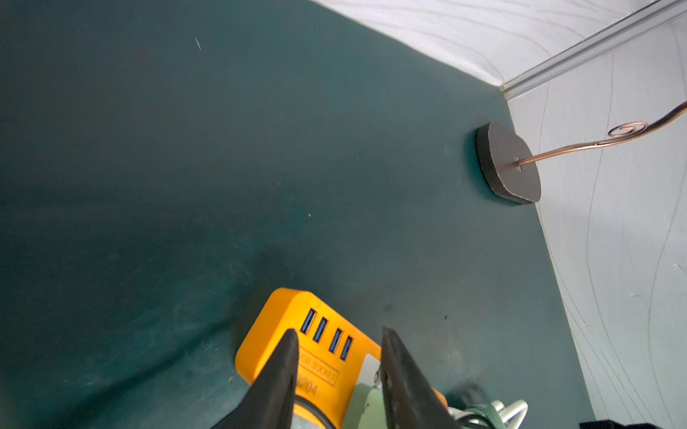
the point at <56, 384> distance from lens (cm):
9.4
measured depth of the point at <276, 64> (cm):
18.2
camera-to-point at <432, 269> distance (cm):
25.0
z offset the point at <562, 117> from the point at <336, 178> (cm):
29.8
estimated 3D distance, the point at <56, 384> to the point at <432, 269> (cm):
26.0
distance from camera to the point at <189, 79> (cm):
14.4
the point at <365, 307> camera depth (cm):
19.1
